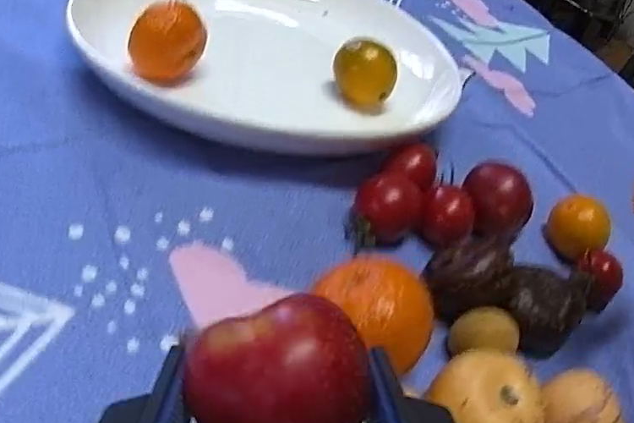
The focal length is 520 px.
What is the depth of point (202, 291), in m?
0.20
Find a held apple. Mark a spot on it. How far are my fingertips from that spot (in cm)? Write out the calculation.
Where the fingertips would meet: pixel (274, 360), depth ≈ 13.1 cm
Held apple: pixel (276, 381), depth ≈ 9.7 cm
Ahead = object depth − fingertip depth = 9.7 − 13.1 = -3.4 cm
Right of the fingertips ≈ 0.0 cm
Down from the fingertips ≈ -0.5 cm
Distance = √(ahead² + right² + down²) = √((-3.4)² + 0.0² + (-0.5)²) = 3.4 cm
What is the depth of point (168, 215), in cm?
22.0
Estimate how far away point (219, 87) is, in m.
0.29
